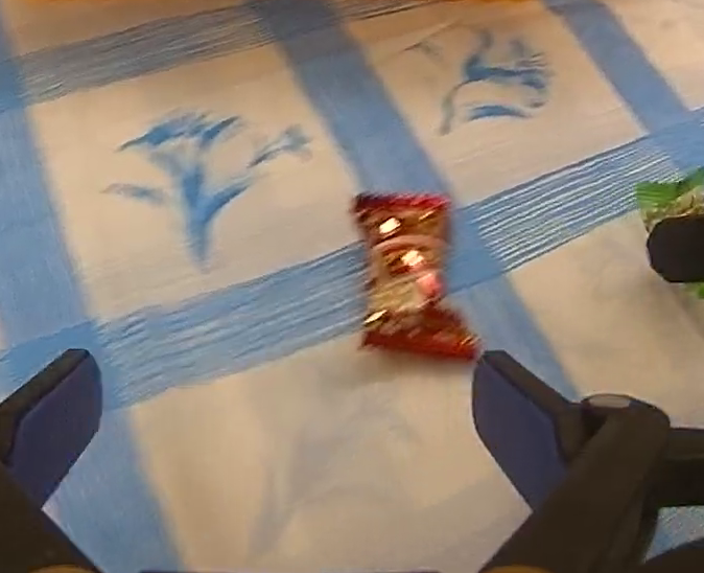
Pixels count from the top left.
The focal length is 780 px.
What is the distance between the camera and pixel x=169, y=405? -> Around 20.6cm.
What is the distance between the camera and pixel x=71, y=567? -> Around 6.5cm.
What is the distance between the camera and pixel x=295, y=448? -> Around 20.6cm.
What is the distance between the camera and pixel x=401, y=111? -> Around 26.6cm.
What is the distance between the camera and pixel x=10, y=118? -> Around 24.2cm.
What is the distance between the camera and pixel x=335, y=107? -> Around 26.4cm.
